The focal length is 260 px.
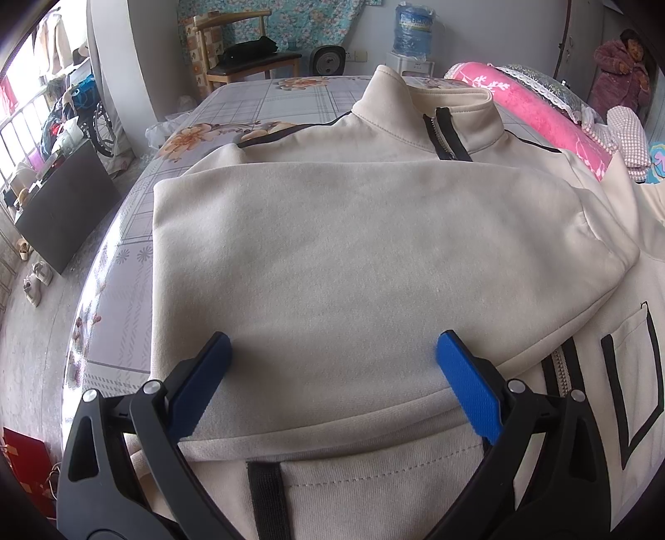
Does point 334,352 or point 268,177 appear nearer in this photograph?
point 334,352

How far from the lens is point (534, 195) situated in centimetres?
16.5

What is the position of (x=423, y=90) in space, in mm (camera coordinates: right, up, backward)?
(104, 204, -235)

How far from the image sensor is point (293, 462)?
0.268ft

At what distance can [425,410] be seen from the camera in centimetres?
8.7

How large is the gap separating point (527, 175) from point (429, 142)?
98 millimetres

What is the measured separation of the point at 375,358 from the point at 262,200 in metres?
0.116

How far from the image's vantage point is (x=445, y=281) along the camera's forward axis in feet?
0.415

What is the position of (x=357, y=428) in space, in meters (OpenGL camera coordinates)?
(0.009, -0.064, -0.085)

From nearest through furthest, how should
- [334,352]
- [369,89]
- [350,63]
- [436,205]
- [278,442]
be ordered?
[278,442]
[334,352]
[436,205]
[369,89]
[350,63]

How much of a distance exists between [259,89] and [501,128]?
1.276 ft

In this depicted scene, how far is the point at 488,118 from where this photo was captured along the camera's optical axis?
0.211 m

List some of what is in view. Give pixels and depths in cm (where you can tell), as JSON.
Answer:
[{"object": "sleeve", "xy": [374, 231], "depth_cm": 15.0}, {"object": "stand-up collar", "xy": [420, 116], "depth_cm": 21.5}, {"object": "seated person", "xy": [619, 79]}, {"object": "bed", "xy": [258, 104], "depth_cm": 31.2}]

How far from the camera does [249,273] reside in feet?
0.420

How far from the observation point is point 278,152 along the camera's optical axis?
205mm

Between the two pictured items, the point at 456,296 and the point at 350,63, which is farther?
the point at 350,63

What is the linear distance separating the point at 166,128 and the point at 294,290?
1.470 m

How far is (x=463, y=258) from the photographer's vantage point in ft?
0.439
